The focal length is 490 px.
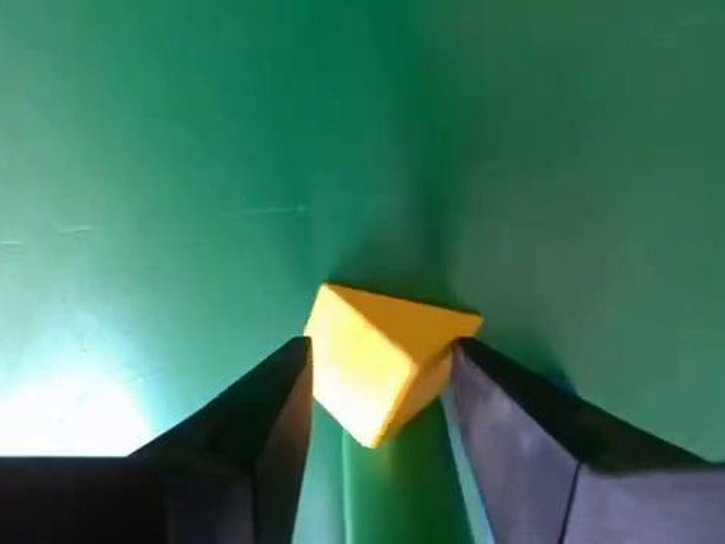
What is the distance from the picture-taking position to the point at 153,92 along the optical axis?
0.084m

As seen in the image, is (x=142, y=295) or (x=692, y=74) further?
(x=142, y=295)

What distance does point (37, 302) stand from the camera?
4.28 inches

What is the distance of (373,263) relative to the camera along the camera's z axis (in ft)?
0.353

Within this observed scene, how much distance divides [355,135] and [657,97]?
5.5 centimetres

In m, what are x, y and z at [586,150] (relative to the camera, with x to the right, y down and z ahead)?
(0.043, -0.023, 0.095)

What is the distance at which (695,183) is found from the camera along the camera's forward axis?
0.101 meters

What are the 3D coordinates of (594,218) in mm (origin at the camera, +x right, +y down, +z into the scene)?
(48, -11, 104)

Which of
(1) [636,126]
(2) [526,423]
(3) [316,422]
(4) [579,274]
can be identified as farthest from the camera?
(3) [316,422]

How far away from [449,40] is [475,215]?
0.035 m

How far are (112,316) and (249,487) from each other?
0.246 ft

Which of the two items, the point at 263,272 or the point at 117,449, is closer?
the point at 263,272

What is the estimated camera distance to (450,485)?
0.106m

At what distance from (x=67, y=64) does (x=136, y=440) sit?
0.105 m

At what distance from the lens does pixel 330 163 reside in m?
0.093

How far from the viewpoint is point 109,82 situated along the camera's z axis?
0.082 m

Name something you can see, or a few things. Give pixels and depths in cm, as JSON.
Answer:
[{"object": "small yellow block", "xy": [378, 367], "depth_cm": 10.1}]

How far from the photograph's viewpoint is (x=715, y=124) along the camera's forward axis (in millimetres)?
94
